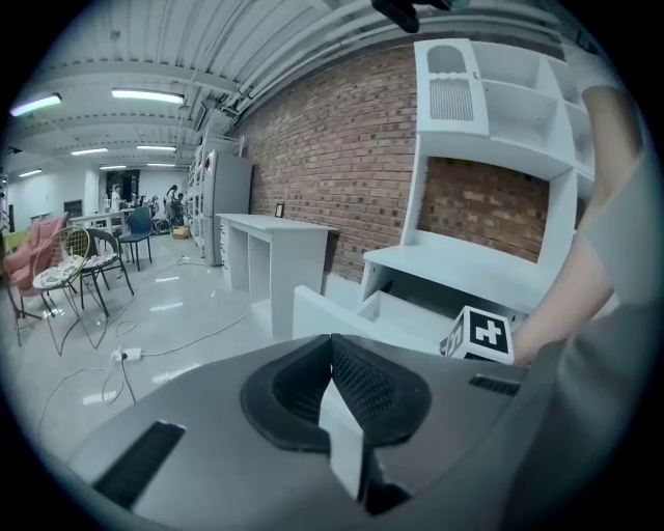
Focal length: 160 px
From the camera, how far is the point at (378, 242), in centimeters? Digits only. 104.7
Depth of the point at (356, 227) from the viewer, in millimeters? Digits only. 1132
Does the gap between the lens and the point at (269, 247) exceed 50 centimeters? Yep.
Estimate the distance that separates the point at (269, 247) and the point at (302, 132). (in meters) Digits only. 1.217
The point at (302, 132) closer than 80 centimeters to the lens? Nope.
